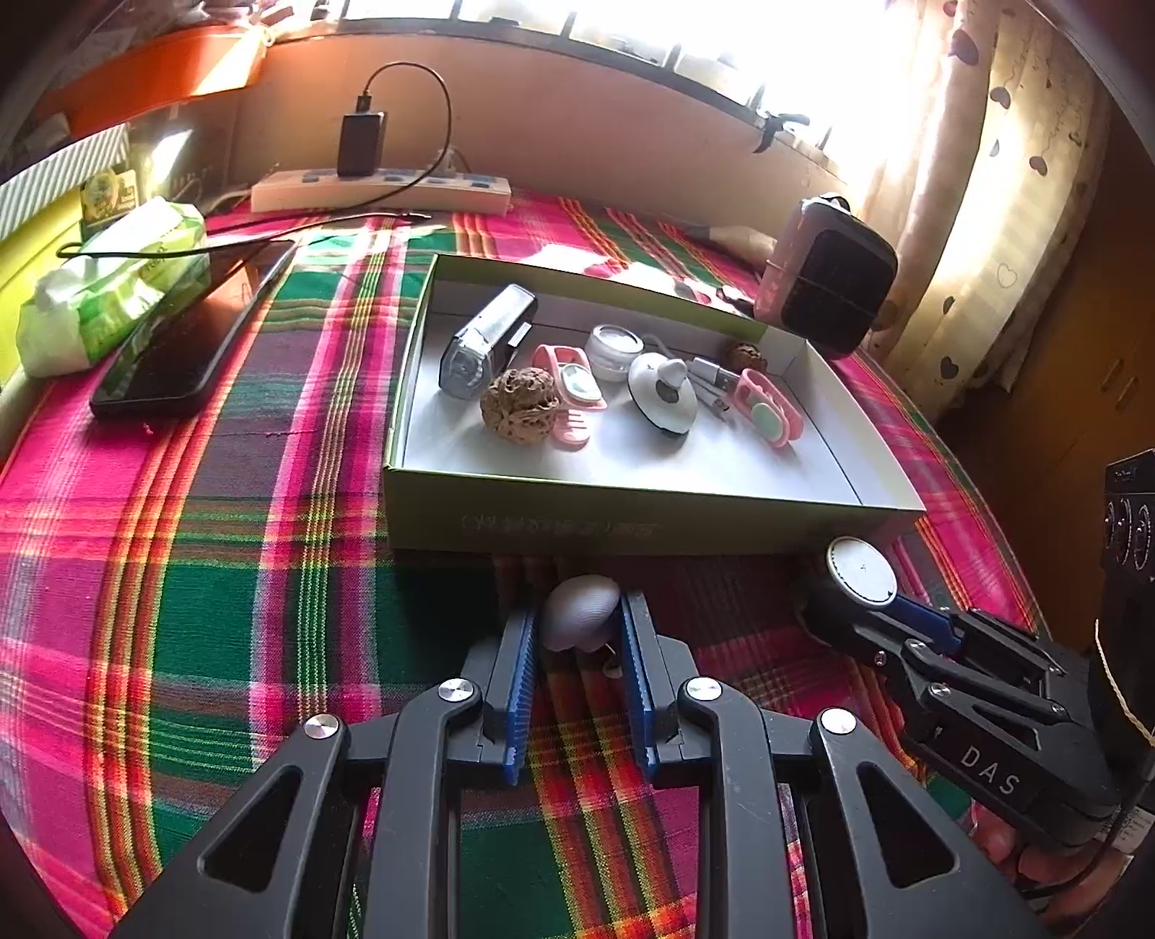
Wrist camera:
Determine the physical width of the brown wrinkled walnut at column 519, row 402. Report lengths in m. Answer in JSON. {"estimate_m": 0.028}
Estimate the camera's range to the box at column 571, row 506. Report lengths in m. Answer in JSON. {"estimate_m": 0.122}
